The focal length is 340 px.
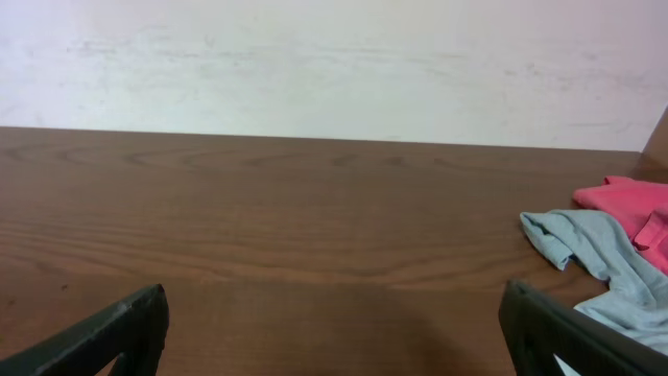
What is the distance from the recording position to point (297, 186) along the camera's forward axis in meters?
0.469

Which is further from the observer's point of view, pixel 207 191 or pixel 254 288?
pixel 207 191

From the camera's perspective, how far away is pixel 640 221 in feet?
1.200

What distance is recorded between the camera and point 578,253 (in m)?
0.341

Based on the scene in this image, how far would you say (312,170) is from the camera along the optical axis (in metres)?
0.507

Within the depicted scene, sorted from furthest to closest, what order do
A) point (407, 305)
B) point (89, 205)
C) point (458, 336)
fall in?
point (89, 205), point (407, 305), point (458, 336)

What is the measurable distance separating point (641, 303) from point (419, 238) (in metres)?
0.198

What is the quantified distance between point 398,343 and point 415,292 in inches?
2.24

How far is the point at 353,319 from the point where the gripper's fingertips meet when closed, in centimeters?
20.9

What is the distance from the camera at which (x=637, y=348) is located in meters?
0.059

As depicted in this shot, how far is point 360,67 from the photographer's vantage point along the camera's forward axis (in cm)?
53.2

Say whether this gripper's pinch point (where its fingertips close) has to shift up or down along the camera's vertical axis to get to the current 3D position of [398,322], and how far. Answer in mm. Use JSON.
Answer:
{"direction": "down", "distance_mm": 80}

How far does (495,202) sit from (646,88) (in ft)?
1.210

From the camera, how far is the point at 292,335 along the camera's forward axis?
0.272m

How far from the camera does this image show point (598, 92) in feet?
1.836

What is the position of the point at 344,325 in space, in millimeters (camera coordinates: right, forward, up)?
(12, 282, -116)

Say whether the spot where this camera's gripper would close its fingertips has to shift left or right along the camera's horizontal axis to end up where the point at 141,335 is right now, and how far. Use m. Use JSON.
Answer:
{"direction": "left", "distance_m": 0.047}

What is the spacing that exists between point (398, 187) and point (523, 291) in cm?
39.5

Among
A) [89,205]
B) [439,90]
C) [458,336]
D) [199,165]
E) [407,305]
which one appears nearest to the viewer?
[458,336]

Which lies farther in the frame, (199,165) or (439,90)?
(439,90)

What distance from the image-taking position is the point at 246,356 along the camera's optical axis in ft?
0.836

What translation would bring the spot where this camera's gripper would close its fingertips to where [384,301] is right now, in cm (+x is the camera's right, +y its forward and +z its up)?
(4.9, 21.0, -6.9)

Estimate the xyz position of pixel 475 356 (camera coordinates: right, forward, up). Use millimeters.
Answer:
(112, 261, -132)

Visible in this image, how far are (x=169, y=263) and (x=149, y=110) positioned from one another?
14.14 inches

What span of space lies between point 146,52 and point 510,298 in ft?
1.999

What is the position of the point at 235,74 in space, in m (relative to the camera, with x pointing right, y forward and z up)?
(-0.154, 0.545, 0.180)

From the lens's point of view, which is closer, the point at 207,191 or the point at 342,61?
the point at 207,191
